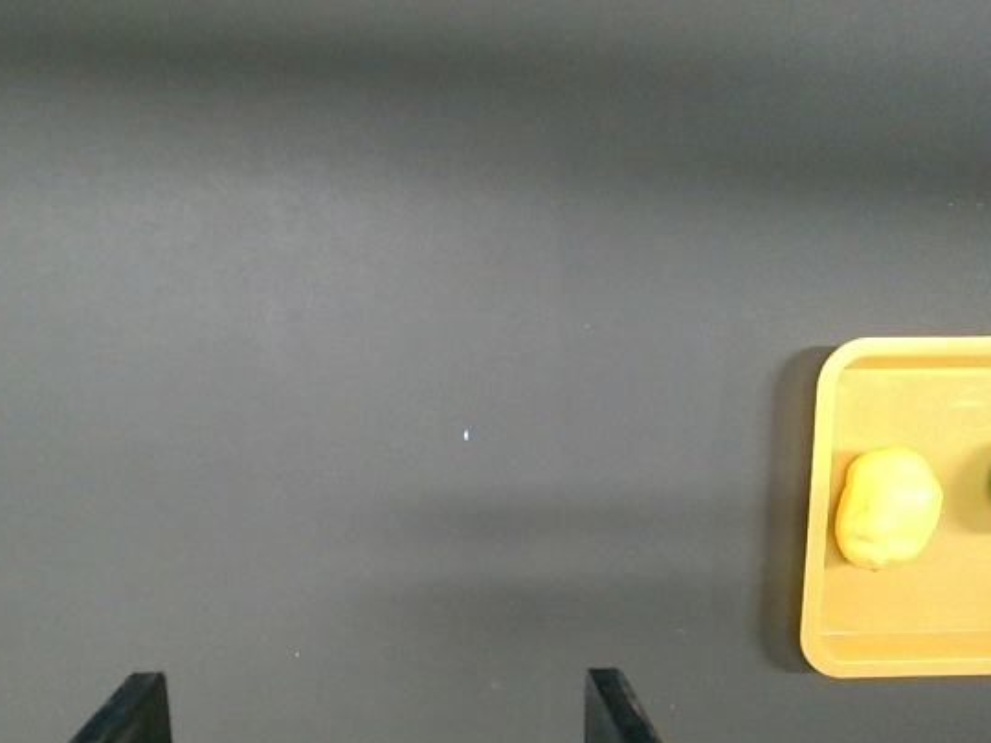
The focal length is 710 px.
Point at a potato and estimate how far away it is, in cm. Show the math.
Position in the image: (885, 510)
Endpoints: (873, 569), (903, 448)
Size in pixels = √((903 − 873)² + (569 − 448)²) = 125 px
True size ≈ 9.3 cm
Depth = focal length × true size ÷ size in pixels = 710 × 9.3 ÷ 125 = 52.8 cm
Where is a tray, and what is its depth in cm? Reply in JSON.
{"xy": [905, 654], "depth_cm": 56.5}
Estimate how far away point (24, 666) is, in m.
0.564
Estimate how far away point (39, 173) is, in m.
0.514
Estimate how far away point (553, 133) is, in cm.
52.0
